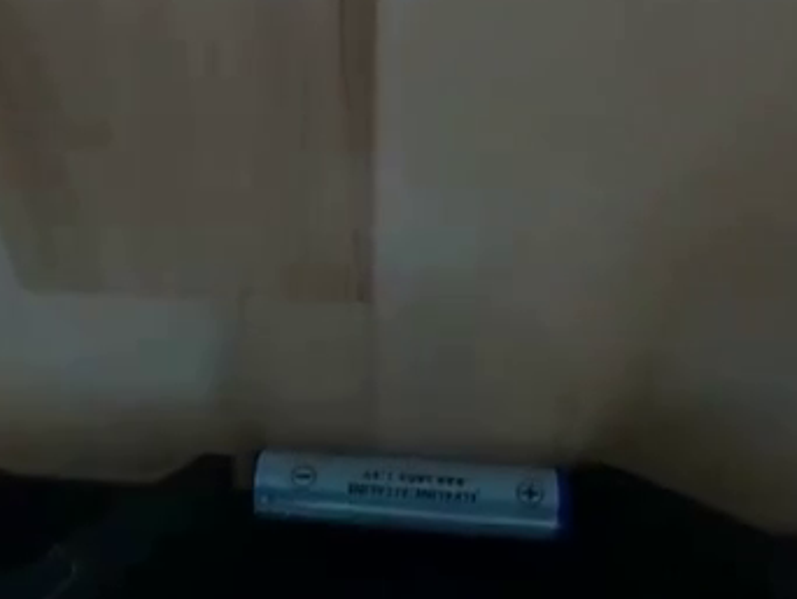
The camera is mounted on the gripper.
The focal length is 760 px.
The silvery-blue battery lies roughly 1.6 centimeters from the fingertips.
